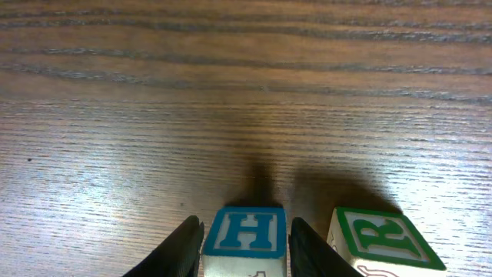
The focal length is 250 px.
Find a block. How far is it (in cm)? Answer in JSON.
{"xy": [244, 248], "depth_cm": 8.8}
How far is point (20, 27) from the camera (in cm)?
10.2
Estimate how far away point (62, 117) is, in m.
0.11
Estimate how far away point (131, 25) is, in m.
0.10
